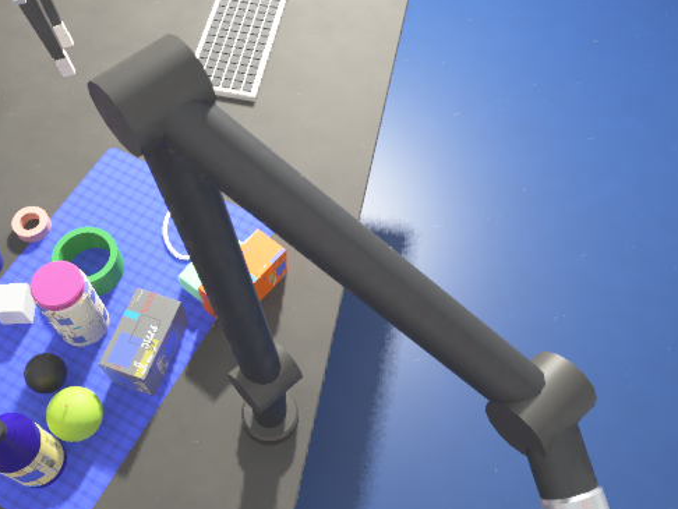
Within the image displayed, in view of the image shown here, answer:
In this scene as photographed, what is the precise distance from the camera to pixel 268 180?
482mm

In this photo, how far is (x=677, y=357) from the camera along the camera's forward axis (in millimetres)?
1721

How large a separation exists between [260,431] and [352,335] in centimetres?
79.3

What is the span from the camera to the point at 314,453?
1.561 m

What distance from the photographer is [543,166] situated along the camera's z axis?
1.972 m

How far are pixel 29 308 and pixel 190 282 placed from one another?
23.9cm

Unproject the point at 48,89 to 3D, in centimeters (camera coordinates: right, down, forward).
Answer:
(-51.7, -29.2, 122.3)

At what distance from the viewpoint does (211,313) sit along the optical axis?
1025mm

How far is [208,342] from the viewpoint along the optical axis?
1.015 meters

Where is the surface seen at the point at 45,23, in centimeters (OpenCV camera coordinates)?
(-30.6, -24.1, 72.0)

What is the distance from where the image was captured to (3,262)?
3.471 ft

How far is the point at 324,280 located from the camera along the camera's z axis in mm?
1073

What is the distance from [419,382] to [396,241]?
384 mm

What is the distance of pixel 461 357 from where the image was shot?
530 millimetres

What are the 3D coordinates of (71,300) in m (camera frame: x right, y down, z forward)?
(-0.346, 0.060, 0.885)
